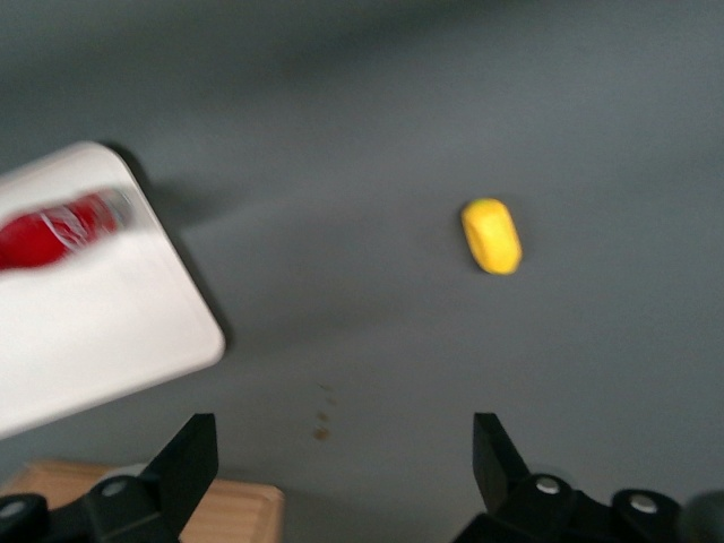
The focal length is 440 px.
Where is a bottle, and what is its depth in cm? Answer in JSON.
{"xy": [41, 236], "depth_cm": 34.5}
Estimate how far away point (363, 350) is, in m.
0.519
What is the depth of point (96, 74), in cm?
41.1
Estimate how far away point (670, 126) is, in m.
0.429
